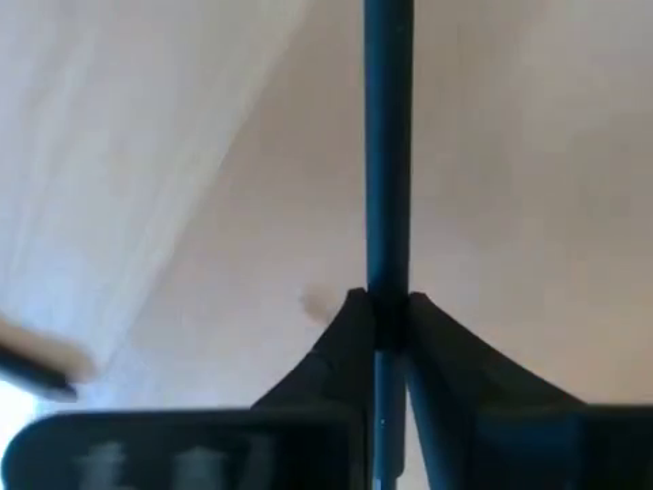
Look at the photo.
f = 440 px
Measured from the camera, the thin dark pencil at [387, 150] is 0.087 metres away.
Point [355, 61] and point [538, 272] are 0.074 metres apart.
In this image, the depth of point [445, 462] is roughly 0.071 metres.
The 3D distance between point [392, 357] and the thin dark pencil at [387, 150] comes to 0.046 metres.
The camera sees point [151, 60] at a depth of 0.129 metres.
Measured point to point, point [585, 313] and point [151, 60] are 0.143 metres apart.
